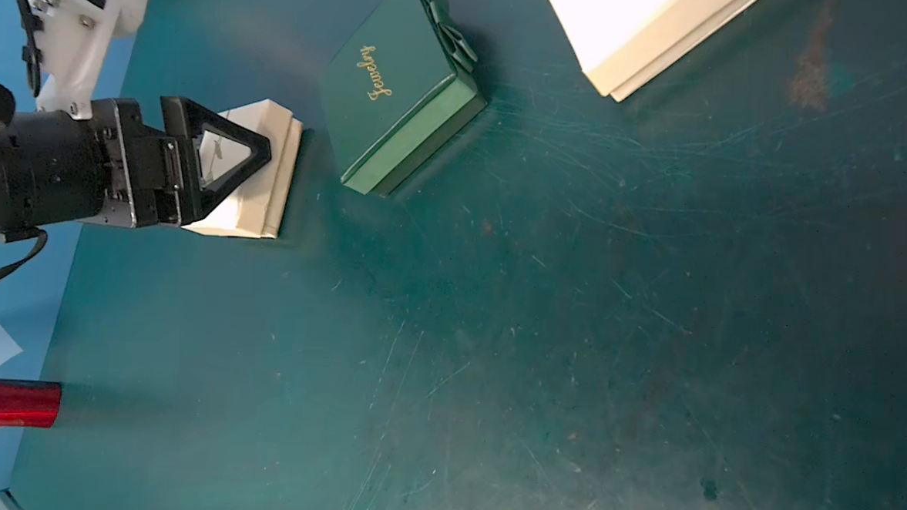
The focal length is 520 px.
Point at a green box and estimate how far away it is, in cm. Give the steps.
Position in the image: (399, 90)
Endpoints: (333, 146), (456, 29)
Size in pixels = sqrt((456 - 333)^2 + (146 - 29)^2) = 170 px
Real size: about 8.7 cm
Depth = focal length * real size / size in pixels = 520 * 8.7 / 170 = 26.6 cm
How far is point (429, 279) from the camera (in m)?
0.271
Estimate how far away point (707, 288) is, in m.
0.185
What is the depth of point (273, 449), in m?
0.320
